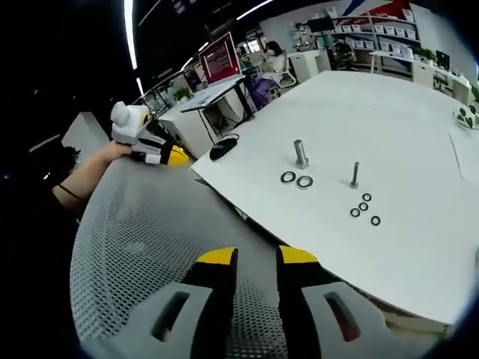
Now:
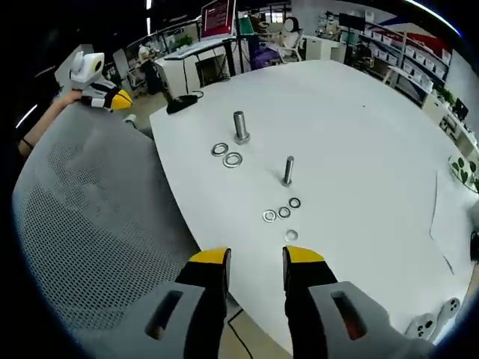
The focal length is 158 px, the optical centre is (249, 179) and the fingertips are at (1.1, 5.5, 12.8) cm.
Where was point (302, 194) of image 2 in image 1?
[370, 189]
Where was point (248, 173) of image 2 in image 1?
[321, 189]
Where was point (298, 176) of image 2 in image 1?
[360, 177]
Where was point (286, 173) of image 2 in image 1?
[354, 177]
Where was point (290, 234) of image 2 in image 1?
[374, 220]
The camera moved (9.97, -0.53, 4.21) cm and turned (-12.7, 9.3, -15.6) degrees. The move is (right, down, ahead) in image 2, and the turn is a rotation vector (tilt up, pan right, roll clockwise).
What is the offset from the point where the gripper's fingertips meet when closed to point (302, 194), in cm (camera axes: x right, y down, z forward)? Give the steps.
Match in image 1: (370, 189)
Lens distortion: too large to triangulate
Estimated depth ≈ 23.9 cm
Right of the camera ≈ 8.4 cm
Down from the camera ≈ 2.5 cm
Offset = (right, down, depth) - fingertips = (8.4, 2.5, 23.9) - (1.1, 5.5, 12.8) = (7.3, -3.0, 11.1) cm
Would closing now pinch that exact spot? no
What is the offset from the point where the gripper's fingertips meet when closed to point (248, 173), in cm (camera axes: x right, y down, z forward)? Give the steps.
Match in image 1: (321, 189)
Lens distortion: too large to triangulate
Estimated depth ≈ 27.2 cm
Right of the camera = (x - centre x) * depth / focal length = (248 - 249) * 27.2 / 158 = -0.2 cm
Down from the camera = (y - centre y) * depth / focal length = (173 - 179) * 27.2 / 158 = -1.0 cm
Offset = (right, down, depth) - fingertips = (-0.2, -1.0, 27.2) - (1.1, 5.5, 12.8) = (-1.3, -6.5, 14.4) cm
Would closing now pinch that exact spot? no
